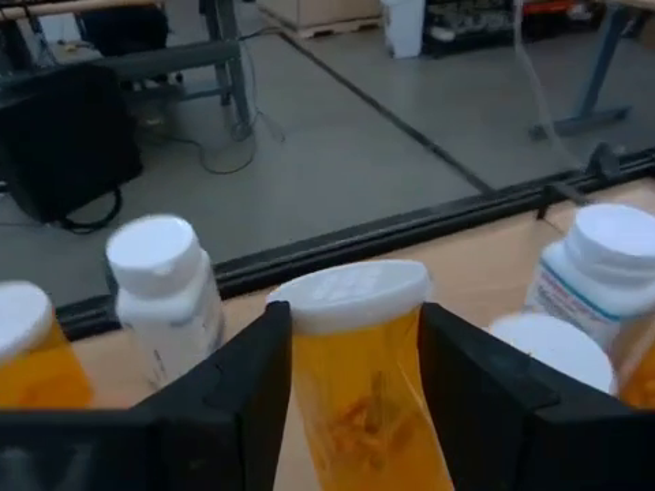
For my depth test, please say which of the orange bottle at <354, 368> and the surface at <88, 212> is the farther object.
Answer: The surface at <88, 212>.
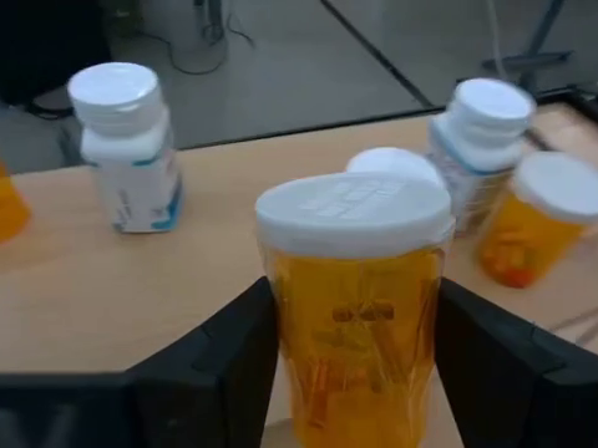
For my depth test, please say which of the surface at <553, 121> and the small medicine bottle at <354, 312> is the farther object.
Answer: The surface at <553, 121>.
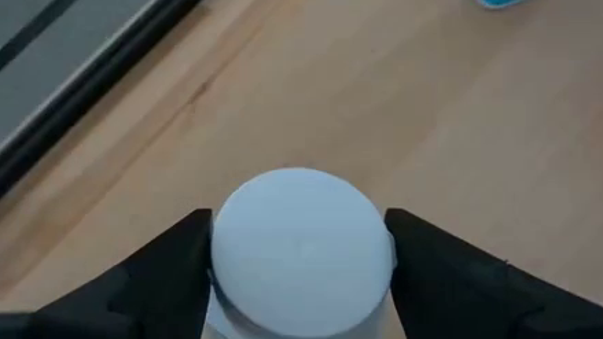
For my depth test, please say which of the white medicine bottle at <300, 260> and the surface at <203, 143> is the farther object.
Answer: The surface at <203, 143>.
